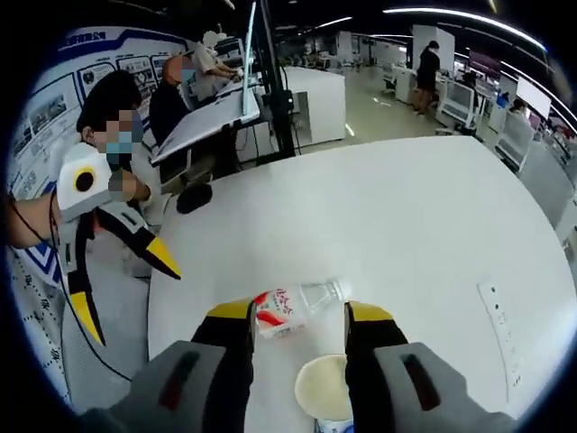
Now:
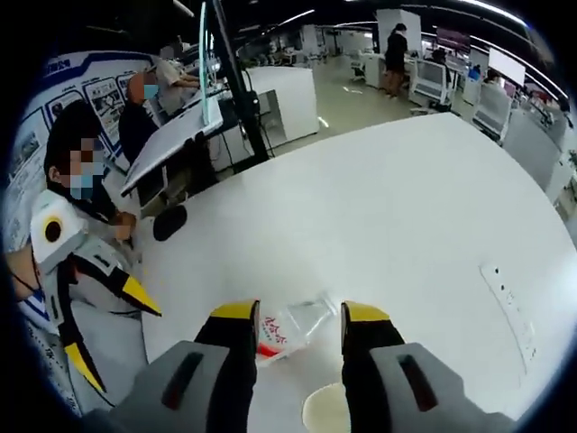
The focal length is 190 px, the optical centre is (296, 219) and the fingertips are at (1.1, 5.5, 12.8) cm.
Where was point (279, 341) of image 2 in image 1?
[286, 312]
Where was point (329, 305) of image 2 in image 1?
[335, 289]
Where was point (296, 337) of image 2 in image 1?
[302, 312]
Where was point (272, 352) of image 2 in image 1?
[278, 321]
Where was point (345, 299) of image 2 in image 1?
[349, 299]
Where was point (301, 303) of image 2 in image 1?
[310, 283]
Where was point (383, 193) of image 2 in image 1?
[398, 201]
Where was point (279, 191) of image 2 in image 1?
[303, 186]
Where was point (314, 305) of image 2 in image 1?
[321, 286]
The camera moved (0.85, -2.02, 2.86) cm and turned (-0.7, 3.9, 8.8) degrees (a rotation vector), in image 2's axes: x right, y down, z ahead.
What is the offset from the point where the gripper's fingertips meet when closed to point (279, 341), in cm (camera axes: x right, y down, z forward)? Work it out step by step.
Match in image 1: (286, 312)
Lens distortion: too large to triangulate
Depth ≈ 15.9 cm
Right of the camera ≈ -1.8 cm
Down from the camera ≈ 12.0 cm
From the fingertips = (right, down, depth) − fingertips = (-1.8, 12.0, 15.9) − (1.1, 5.5, 12.8) = (-2.9, 6.5, 3.1) cm
Would the fingertips close on that exact spot? no
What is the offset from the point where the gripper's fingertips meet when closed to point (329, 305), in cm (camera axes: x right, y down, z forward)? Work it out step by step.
Match in image 1: (335, 289)
Lens distortion: too large to triangulate
Depth ≈ 18.6 cm
Right of the camera ≈ 3.5 cm
Down from the camera ≈ 9.2 cm
From the fingertips = (right, down, depth) − fingertips = (3.5, 9.2, 18.6) − (1.1, 5.5, 12.8) = (2.4, 3.7, 5.8) cm
Would the fingertips close on that exact spot? no
